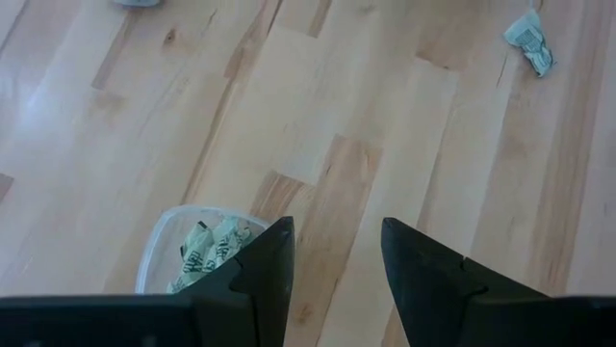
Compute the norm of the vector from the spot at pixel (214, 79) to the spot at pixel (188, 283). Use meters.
Somewhere around 0.171 m.
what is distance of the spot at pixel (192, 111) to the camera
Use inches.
I'd estimate 10.6 in.
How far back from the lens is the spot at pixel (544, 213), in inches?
Estimated at 9.9 in.
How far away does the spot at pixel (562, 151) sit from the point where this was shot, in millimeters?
About 261 mm.
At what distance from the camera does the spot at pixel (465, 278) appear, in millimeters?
It's roughly 65 mm from the lens.
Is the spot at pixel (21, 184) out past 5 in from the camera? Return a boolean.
true
